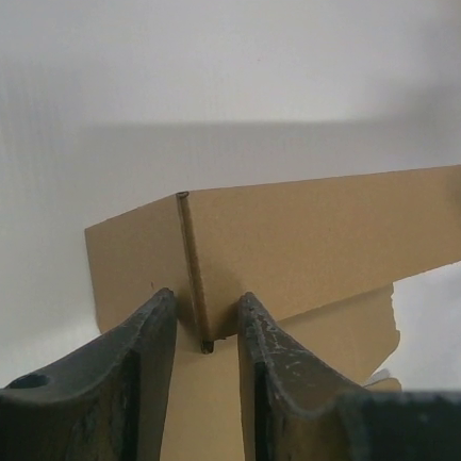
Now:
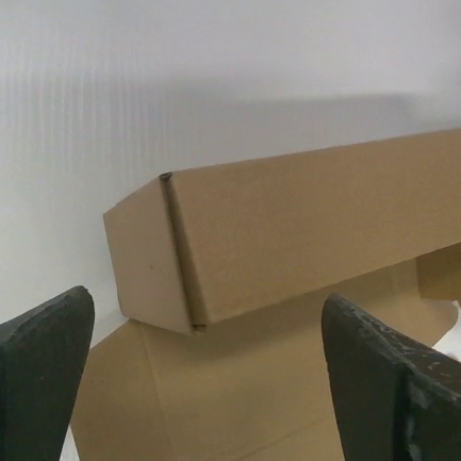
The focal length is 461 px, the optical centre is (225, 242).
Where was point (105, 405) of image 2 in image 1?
out of view
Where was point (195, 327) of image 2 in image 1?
moved
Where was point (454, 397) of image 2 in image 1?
on the gripper
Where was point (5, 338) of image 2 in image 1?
on the gripper
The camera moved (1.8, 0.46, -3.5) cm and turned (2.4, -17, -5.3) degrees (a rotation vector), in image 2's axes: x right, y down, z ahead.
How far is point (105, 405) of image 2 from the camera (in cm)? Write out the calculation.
Match in image 1: out of view, so can't triangulate
Depth by eye ≈ 23.7 cm
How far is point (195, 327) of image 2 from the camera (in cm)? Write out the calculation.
Match in image 1: it moved, so can't triangulate
Depth by eye ≈ 14.7 cm
